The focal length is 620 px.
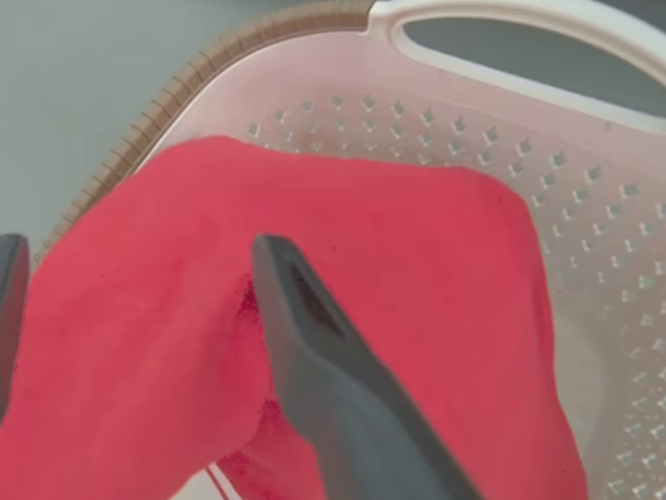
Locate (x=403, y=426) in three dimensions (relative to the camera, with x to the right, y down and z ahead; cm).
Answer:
(0.7, 1.9, 7.4)

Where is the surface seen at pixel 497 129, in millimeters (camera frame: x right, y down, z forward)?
(62, -47, 259)

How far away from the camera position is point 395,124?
0.280m

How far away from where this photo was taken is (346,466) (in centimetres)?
7.5

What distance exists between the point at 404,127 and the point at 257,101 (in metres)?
0.064

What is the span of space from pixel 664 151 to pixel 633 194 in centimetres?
2.5

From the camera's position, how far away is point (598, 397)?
32.2cm

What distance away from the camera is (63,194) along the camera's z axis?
41.6 centimetres

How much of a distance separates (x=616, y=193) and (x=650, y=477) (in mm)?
106

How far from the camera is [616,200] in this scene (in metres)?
0.259

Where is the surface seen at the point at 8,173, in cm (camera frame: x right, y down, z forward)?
(-24.3, -5.5, 42.7)

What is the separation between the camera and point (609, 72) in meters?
0.398

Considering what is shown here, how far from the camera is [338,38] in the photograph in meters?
0.246

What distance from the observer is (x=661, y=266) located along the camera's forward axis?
0.869 ft

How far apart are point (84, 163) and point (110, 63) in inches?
3.43

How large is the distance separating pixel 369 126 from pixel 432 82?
0.139 feet

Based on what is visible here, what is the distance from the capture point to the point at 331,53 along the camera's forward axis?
25.4cm
